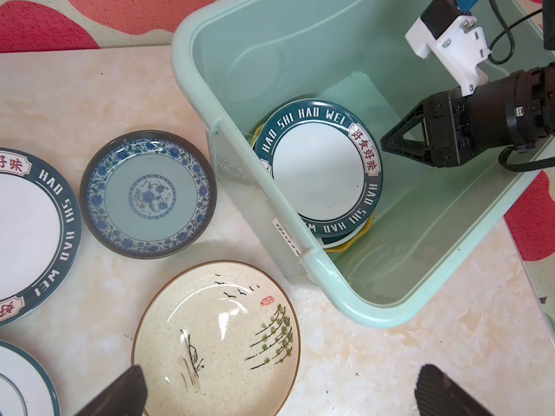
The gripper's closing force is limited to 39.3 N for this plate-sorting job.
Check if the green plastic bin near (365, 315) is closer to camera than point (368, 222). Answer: Yes
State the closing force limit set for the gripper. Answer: 39.3 N
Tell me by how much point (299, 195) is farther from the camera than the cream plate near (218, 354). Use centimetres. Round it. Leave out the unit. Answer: 6
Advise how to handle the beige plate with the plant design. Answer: Grip it gently but firmly by the rim and set it down softly so it doesn't chip.
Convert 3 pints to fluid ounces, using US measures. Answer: 48 US fluid ounces
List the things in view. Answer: Plates, pale green bin, robot gripper, cables, marbled tabletop, patterned fabric
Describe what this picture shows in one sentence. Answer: A black robot gripper reaches into a pale green plastic bin holding stacked plates, with several other plates lying on a marbled surface beside it.
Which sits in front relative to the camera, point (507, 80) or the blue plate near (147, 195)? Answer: point (507, 80)
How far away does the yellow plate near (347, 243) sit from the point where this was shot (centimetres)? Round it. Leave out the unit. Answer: 37
